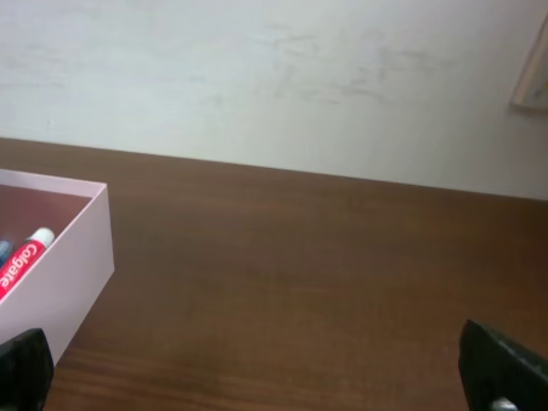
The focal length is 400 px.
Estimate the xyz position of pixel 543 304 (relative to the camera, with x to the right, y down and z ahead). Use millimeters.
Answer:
(269, 99, 417)

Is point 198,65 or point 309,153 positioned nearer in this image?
point 198,65

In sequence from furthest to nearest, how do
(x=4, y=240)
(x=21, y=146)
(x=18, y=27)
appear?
(x=21, y=146) > (x=18, y=27) > (x=4, y=240)

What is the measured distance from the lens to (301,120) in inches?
23.21

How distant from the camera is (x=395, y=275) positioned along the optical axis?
42.4cm

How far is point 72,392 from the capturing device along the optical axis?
0.251 metres

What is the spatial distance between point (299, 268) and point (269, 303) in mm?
65

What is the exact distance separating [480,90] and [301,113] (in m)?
0.246

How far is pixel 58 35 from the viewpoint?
1.735 ft

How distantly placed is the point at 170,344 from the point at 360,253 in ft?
0.777

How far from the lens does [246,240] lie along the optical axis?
44.0cm

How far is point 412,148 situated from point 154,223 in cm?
39.5

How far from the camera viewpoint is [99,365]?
10.73 inches

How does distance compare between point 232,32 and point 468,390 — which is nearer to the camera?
point 468,390

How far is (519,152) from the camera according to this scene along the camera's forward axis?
24.15 inches

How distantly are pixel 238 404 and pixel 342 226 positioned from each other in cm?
27.5

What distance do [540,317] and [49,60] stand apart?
2.226 ft

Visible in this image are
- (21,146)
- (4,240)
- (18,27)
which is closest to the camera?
(4,240)

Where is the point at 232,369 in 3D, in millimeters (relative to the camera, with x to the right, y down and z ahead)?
(-31, 121, 289)

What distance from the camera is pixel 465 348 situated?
0.093 m

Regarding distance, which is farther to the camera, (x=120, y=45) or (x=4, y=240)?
(x=120, y=45)

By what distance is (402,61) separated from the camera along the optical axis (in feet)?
1.808

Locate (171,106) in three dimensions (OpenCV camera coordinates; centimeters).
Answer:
(-15.3, -14.8, 57.7)
